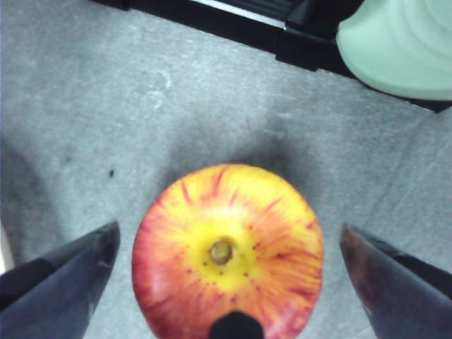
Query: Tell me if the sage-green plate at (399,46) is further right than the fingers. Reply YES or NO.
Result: YES
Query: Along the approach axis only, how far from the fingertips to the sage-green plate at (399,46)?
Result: ~15mm
